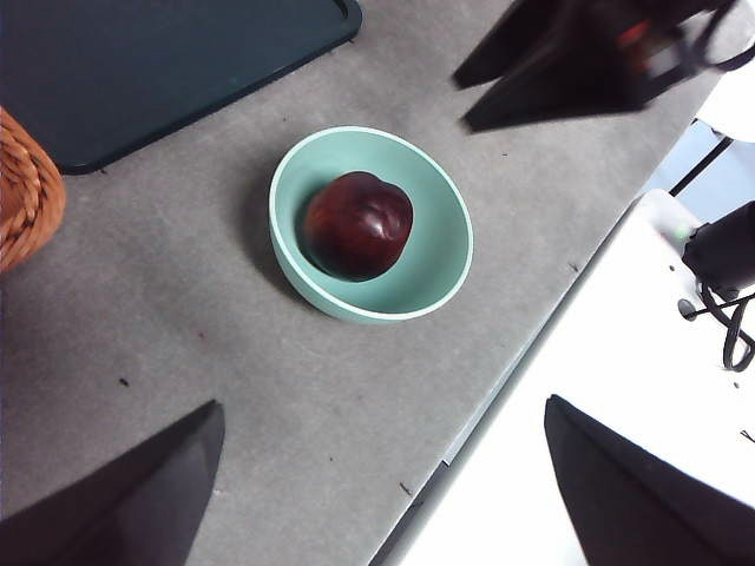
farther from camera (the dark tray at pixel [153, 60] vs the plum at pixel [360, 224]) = dark tray
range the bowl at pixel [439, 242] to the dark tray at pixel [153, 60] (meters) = 0.213
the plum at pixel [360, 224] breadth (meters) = 0.064
